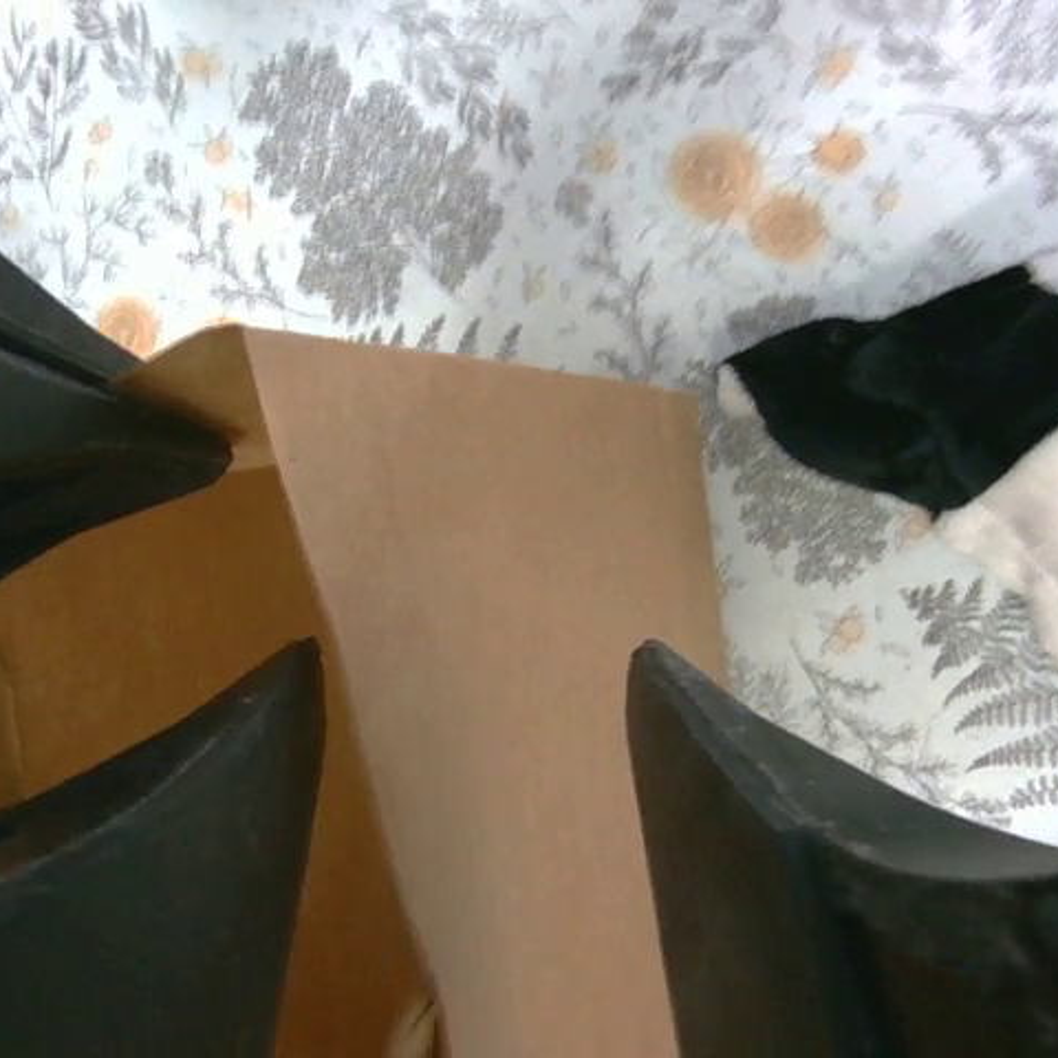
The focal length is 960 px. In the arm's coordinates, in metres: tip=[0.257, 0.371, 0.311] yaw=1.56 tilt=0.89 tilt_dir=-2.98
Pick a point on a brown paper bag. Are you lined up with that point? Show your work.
Brown paper bag: at (452, 519)
Where the gripper would land if lowered vertically: (512, 635)
Error right in the picture: about -0.008 m
Error up in the picture: about 0.022 m
Picture right, in the arm's axes = (cos(yaw), sin(yaw)) = (cos(1.56), sin(1.56)) = (0.011, 1.000)
Picture up, in the arm's axes = (-sin(yaw), cos(yaw)) = (-1.000, 0.011)
Move = error right * picture right + error up * picture up = -0.008 * (0.011, 1.000) + 0.022 * (-1.000, 0.011) = (-0.022, -0.008) m
Goal = tip + move = (0.257, 0.371) + (-0.022, -0.008) = (0.235, 0.363) m
Distance to move = sqrt((-0.022)^2 + (-0.008)^2) = 0.023 m
Lined up (within 0.02 m)? 0.023 >= 0.02, so no
